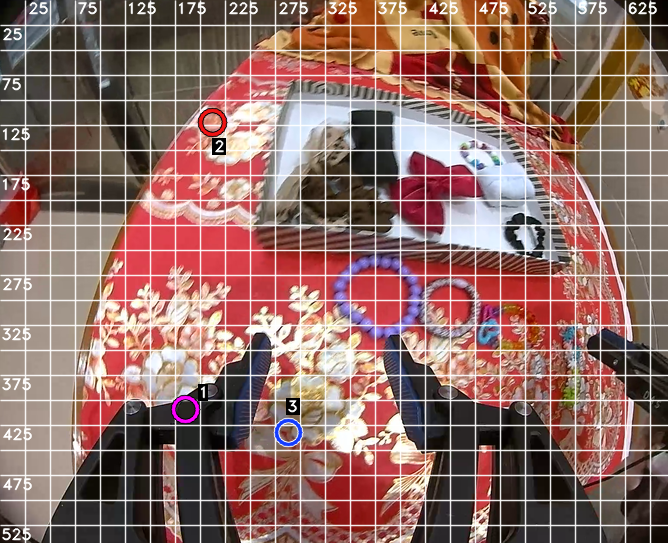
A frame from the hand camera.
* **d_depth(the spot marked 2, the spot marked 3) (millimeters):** 104
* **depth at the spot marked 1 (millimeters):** 65
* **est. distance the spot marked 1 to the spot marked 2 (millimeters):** 312
